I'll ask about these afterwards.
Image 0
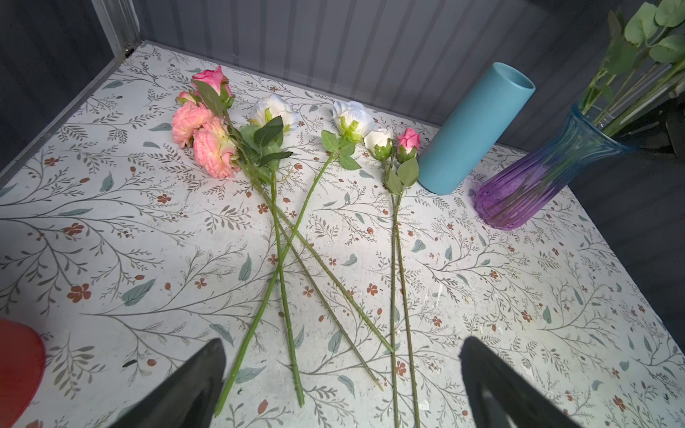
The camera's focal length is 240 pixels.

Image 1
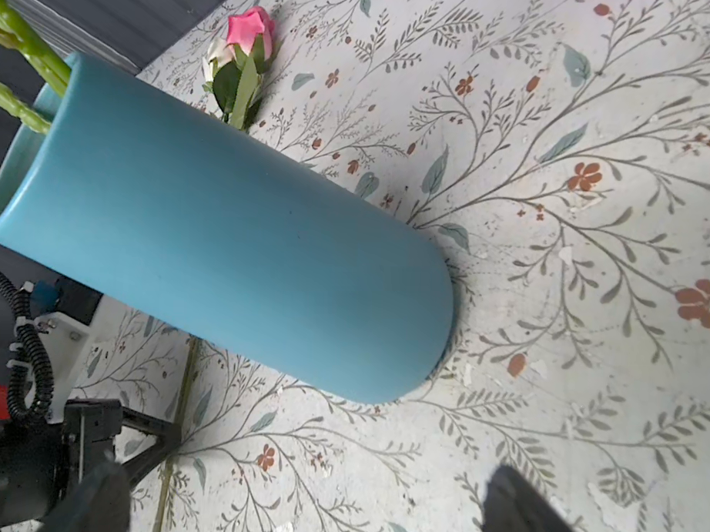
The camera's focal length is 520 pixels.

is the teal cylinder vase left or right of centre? left
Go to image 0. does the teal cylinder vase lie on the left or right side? right
